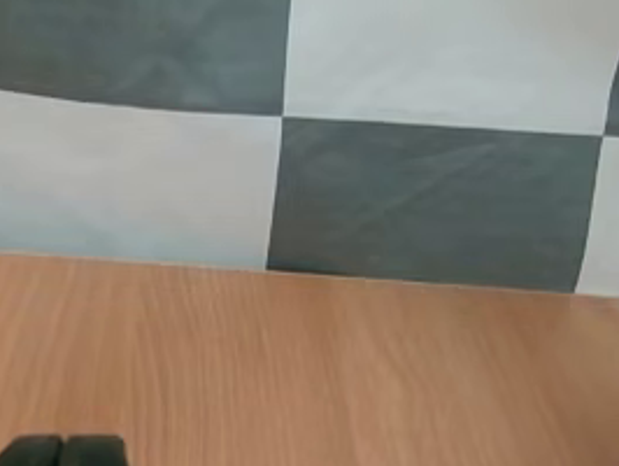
Input: If I'm looking through this camera, how far away is the spot at (33,122)?
(A) 139.5 inches (B) 69.0 inches (C) 16.9 inches (D) 34.2 inches
Output: C
Input: What's the range from the camera to the spot at (182,199)?
(A) 17.7 inches (B) 11.8 inches (C) 5.3 inches (D) 7.9 inches
Output: A
Input: What's the distance to the spot at (189,15) from the camera position?
(A) 16.3 inches (B) 23.3 inches
Output: A
Input: how far is the spot at (189,15) from the spot at (152,301) in real life
(A) 5.2 inches (B) 3.2 inches
Output: A
